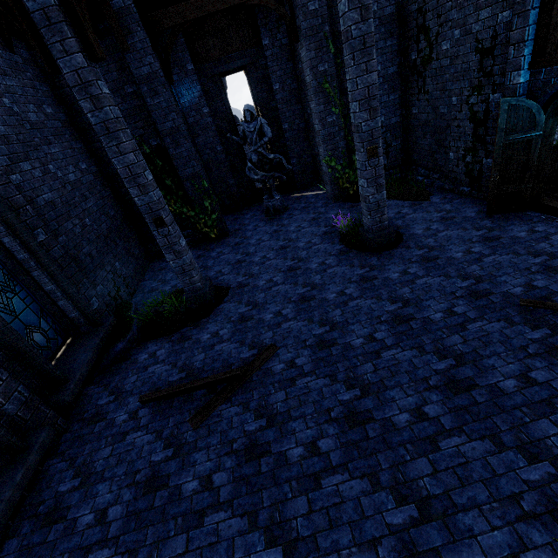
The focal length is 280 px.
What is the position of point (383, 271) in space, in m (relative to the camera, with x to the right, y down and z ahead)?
(2.45, -0.17, 6.55)

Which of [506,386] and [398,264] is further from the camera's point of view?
[398,264]

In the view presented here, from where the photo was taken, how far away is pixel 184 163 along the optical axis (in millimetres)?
9719

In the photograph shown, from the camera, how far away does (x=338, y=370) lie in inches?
183

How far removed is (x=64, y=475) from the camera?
443cm

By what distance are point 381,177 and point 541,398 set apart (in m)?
4.95

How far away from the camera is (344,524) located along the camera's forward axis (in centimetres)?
302

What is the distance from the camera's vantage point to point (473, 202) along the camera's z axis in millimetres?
8070

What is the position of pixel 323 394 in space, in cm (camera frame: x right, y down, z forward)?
(70, 181, 436)

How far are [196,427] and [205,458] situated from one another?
21.5 inches

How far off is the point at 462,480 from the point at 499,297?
331cm

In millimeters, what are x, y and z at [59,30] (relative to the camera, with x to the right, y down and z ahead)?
(-3500, -3973, 4453)

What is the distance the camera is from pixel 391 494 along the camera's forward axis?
3123 mm

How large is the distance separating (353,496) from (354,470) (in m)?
0.27

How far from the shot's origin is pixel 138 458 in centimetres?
433

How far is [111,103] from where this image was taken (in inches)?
202

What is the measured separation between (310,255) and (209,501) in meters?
6.08

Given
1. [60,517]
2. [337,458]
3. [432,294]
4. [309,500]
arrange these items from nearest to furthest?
[309,500] < [337,458] < [60,517] < [432,294]

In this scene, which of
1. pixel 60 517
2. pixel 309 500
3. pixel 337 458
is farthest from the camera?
pixel 60 517

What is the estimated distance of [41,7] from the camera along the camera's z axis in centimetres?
430

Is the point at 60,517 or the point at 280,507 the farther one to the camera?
the point at 60,517

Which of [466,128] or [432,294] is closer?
[432,294]

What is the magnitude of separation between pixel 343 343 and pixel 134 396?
4157 millimetres
